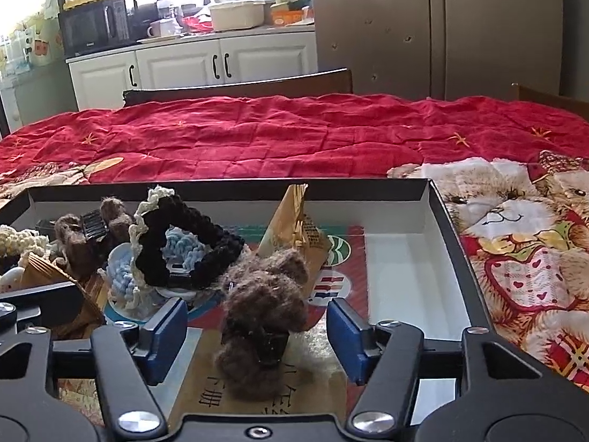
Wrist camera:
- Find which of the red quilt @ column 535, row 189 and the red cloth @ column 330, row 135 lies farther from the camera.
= red cloth
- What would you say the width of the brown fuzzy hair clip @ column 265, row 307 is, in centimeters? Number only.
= 3.1
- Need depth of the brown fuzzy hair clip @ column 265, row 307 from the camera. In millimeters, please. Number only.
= 145
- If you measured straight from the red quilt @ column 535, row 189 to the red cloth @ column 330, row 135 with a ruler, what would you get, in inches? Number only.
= 8.9
